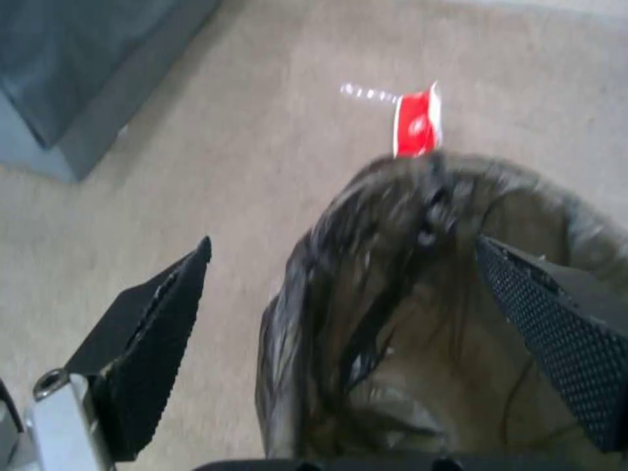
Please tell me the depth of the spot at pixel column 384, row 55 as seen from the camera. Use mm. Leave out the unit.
773

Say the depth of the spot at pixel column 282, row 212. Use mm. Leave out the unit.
522

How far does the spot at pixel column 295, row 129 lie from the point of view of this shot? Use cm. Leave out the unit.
63.5

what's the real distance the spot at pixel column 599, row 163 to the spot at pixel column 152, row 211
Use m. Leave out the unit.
0.821

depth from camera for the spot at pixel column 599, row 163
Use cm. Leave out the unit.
61.2

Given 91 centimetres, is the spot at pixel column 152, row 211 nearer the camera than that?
Yep.

